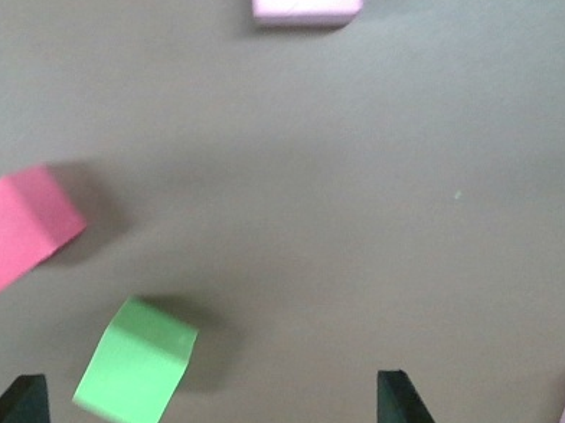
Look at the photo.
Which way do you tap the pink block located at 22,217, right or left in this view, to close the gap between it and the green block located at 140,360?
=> Right.
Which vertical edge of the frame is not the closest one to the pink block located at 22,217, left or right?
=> Right.
